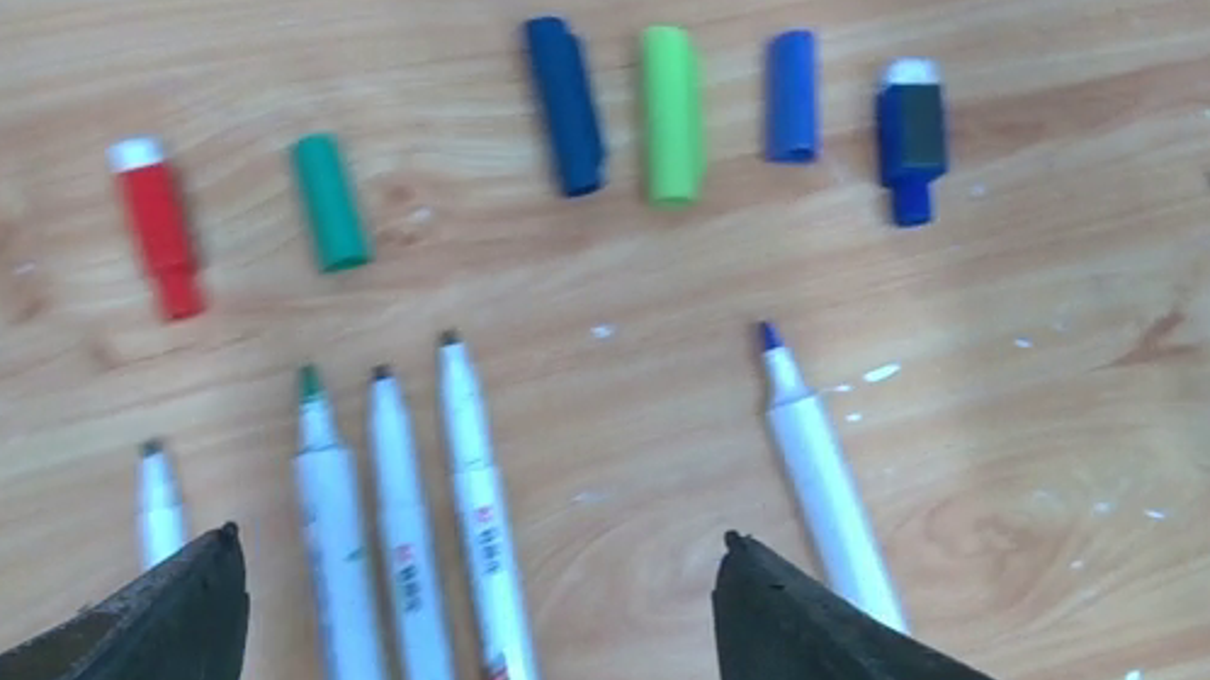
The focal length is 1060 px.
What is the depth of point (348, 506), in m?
0.235
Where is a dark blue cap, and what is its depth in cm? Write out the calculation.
Position in the image: (555, 54)
Edges: (547, 17), (588, 192)
Apparent span = sqrt((588 - 547)^2 + (192 - 17)^2) = 180 px
Physical span ≈ 4.2 cm
Depth = focal length * physical span / apparent span = 1060 * 4.2 / 180 = 24.7 cm
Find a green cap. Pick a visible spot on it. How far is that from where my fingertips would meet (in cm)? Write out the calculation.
Where the fingertips would meet: pixel (483, 558), depth ≈ 14.9 cm
Green cap: pixel (319, 163), depth ≈ 24.0 cm
Forward = object depth - fingertip depth = 24.0 - 14.9 = 9.1 cm
Right of the fingertips ≈ -3.8 cm
Down from the fingertips ≈ -7.9 cm
Distance = sqrt(forward^2 + right^2 + down^2) = sqrt(9.1^2 + (-3.8)^2 + (-7.9)^2) = 12.6 cm
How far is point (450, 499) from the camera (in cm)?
24.5
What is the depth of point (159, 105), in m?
0.246
